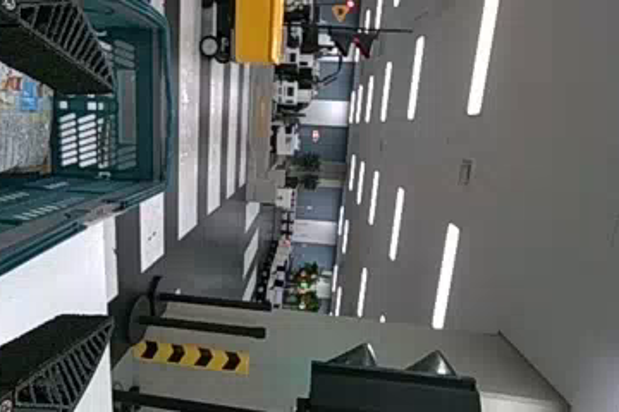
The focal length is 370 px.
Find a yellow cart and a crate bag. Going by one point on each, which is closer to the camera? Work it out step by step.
Yellow cart: pixel (257, 30), depth ≈ 331.4 cm
Crate bag: pixel (11, 143), depth ≈ 36.0 cm
Depths: 36.0 < 331.4
Closer: crate bag
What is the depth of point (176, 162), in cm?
303.9
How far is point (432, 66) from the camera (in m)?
5.155
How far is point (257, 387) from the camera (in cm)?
243.4
